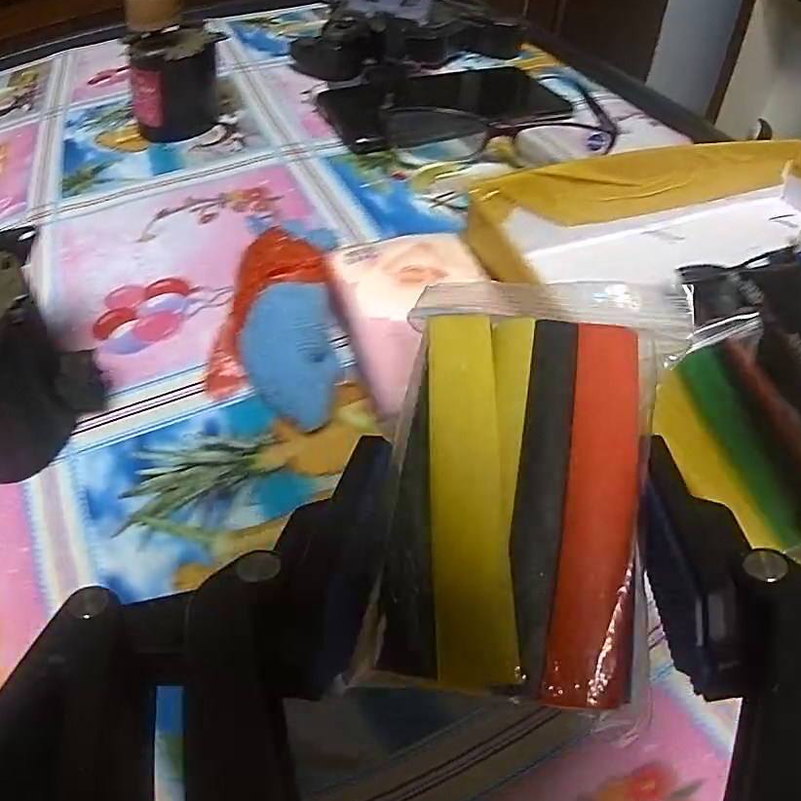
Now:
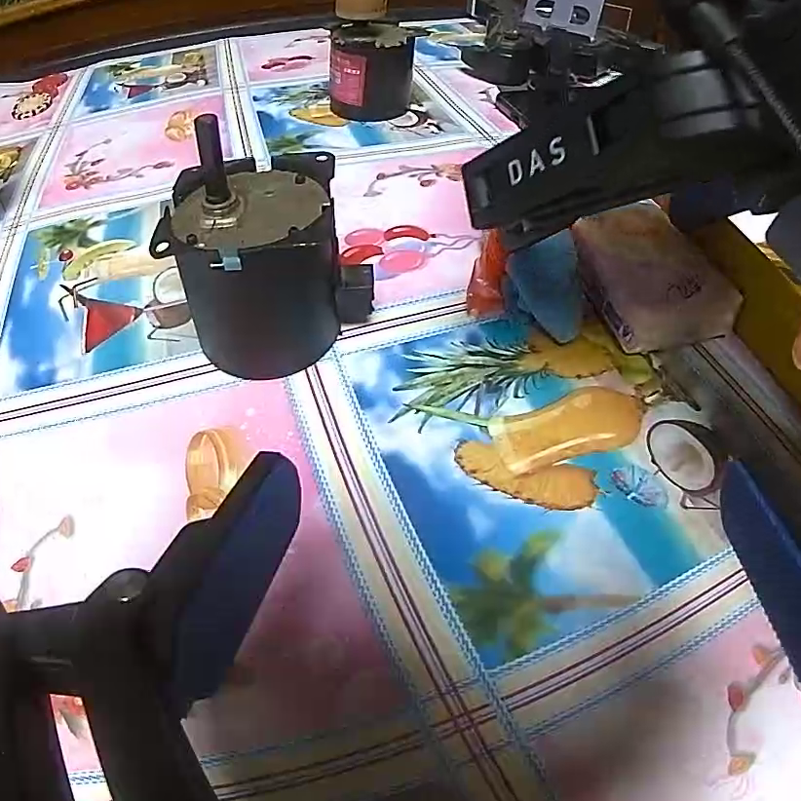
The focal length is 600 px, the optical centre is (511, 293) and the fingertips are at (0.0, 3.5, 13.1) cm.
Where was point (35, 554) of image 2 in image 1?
out of view
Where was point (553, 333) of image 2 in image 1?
[299, 419]
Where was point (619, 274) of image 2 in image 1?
[384, 335]
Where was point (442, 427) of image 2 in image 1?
[164, 544]
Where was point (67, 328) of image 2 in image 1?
out of view
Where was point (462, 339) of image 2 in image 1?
[199, 429]
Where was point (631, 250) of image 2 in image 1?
[399, 304]
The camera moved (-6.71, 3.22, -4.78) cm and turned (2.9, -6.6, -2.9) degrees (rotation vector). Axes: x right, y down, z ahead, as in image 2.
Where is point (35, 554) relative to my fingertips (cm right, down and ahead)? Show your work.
Match in image 1: out of view, so can't triangulate
Depth by eye ≈ 13.1 cm
Right of the camera ≈ -15.0 cm
Down from the camera ≈ 8.3 cm
Offset = (right, down, depth) − fingertips = (-15.0, 8.3, 13.1) − (0.0, 3.5, 13.1) = (-15.0, 4.8, 0.0) cm
If I closed now, would that point be between the fingertips? no
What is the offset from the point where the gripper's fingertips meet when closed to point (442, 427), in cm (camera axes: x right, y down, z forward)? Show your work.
Match in image 1: (164, 544)
Lens distortion: too large to triangulate
Depth by eye ≈ 20.2 cm
Right of the camera = (x − centre x) × depth / focal length = (442 − 511) × 20.2 / 600 = -2.3 cm
Down from the camera = (y − centre y) × depth / focal length = (427 − 293) × 20.2 / 600 = 4.5 cm
Offset = (right, down, depth) − fingertips = (-2.3, 4.5, 20.2) − (0.0, 3.5, 13.1) = (-2.3, 1.0, 7.1) cm
If I closed now, would that point be between the fingertips? no
